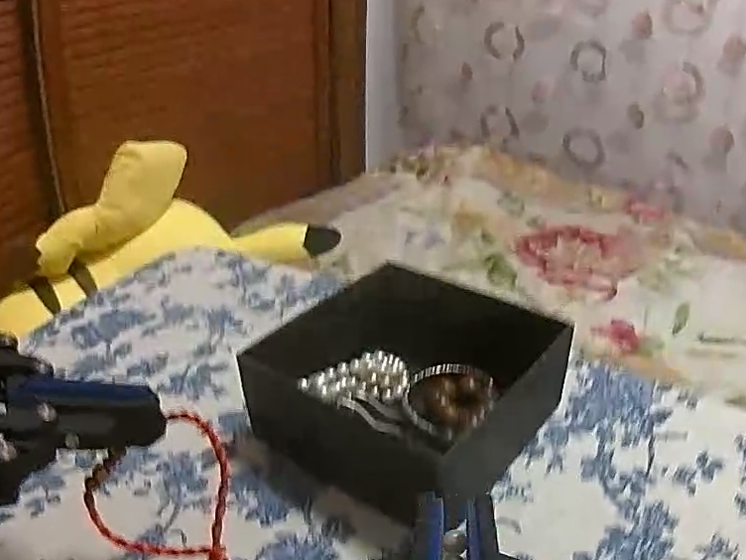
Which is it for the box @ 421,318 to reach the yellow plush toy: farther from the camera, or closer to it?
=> Farther.
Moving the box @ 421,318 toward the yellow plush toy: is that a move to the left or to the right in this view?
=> Left.
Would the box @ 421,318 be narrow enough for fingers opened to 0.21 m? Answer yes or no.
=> Yes.
